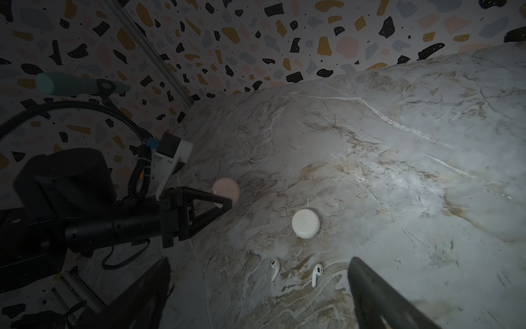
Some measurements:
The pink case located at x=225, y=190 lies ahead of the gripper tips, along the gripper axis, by 19.9cm.
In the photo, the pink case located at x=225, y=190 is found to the left of the gripper.
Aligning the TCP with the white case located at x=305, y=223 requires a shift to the right.
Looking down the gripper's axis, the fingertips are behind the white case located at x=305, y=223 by 18.5cm.
